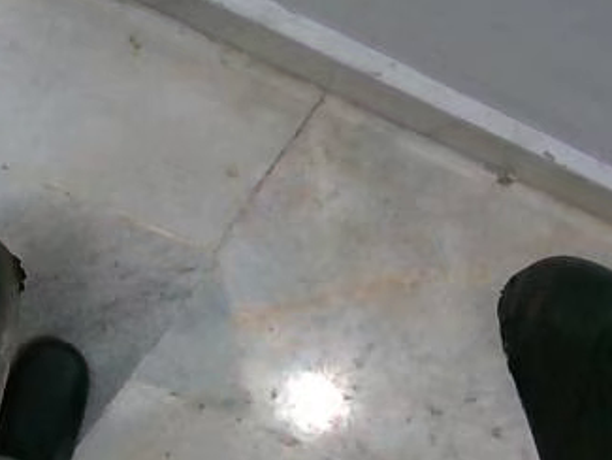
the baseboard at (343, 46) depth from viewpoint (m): 0.56
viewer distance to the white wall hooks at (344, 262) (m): white wall hooks not found
